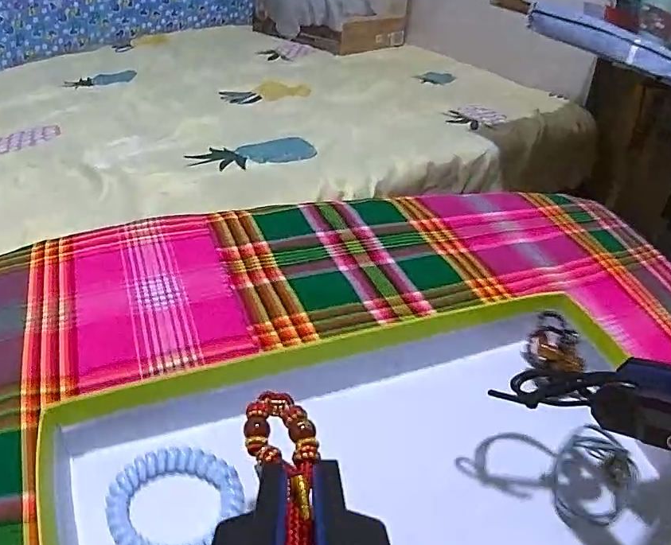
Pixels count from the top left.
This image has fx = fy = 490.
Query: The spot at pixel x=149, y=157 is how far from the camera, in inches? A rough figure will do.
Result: 24 in
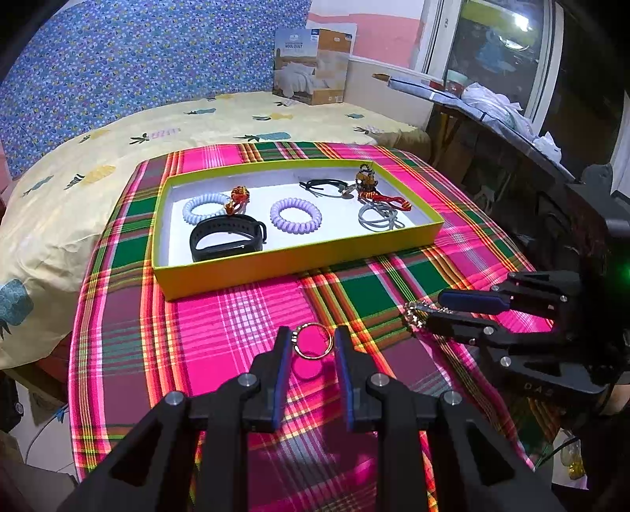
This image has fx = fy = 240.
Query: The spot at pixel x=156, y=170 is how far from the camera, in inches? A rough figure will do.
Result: 11 in
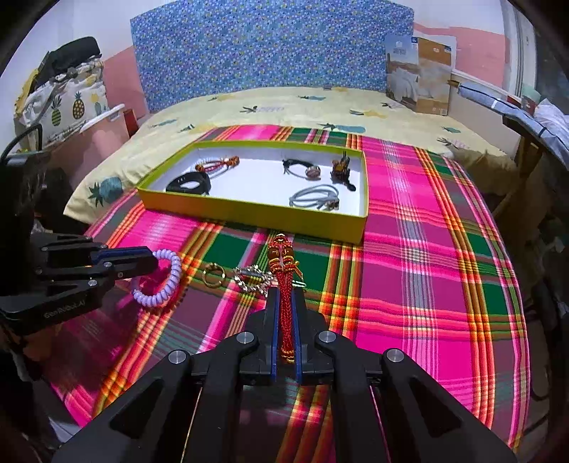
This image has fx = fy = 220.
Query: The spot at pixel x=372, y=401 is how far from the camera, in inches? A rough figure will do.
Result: 2 in
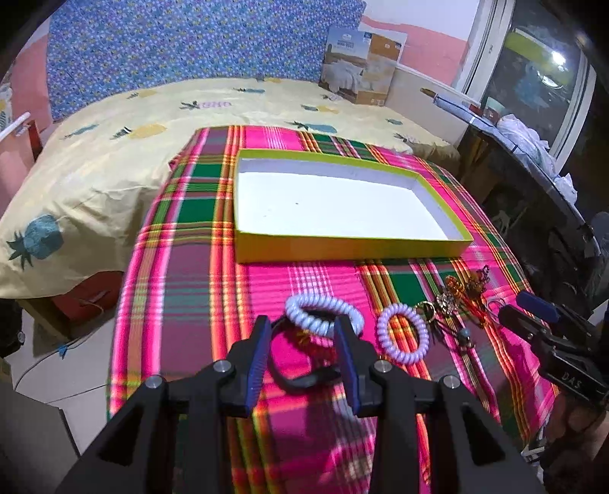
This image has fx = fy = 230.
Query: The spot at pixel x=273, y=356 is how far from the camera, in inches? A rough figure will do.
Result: 6 in
